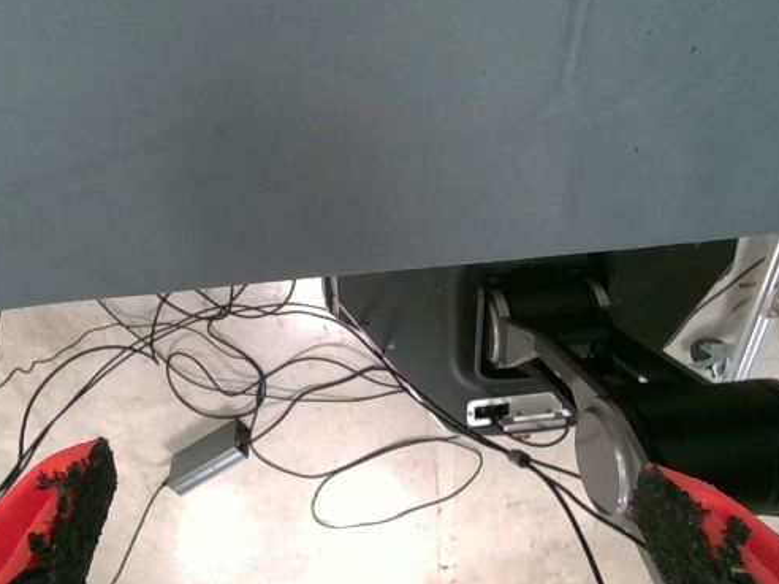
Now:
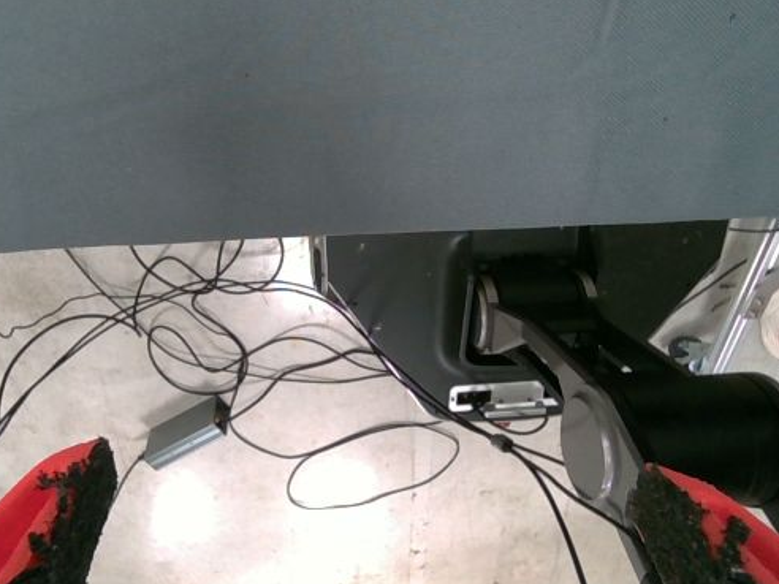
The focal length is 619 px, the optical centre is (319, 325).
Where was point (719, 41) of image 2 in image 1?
[682, 73]
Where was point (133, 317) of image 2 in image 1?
[151, 345]
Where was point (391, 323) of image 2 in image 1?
[404, 341]
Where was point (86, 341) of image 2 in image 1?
[106, 370]
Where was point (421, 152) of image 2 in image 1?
[398, 195]
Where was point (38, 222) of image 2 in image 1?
[36, 280]
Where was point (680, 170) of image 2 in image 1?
[656, 197]
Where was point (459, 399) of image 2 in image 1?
[477, 413]
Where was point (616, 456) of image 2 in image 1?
[630, 470]
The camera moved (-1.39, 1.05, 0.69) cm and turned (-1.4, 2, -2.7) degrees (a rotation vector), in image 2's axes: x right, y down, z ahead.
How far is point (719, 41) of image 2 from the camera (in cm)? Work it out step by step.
Same point in image 1: (682, 73)
Lens distortion: small
With the camera's turn undone = (682, 73) rotated by (1.4, -2, 2.7) degrees = (669, 77)
Parallax in x = 669 - 719 = -50 px
Pixels from centre = 669 - 319 = 350 px
Depth = (focal length * move right - pixels from centre * move ahead) / parallax = (619 * (-1.39) - 350 * 0.69) / (-50) = (-860.41 - 241.5) / (-50) = -1101.91 / (-50) = 22.0 cm
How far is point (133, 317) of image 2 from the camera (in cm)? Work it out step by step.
Same point in image 1: (151, 345)
Lens distortion: small
With the camera's turn undone = (151, 345) rotated by (1.4, -2, 2.7) degrees = (127, 321)
Parallax in x = 127 - 133 = -6 px, too small to triangulate
Estimated depth ≈ 127.5 cm
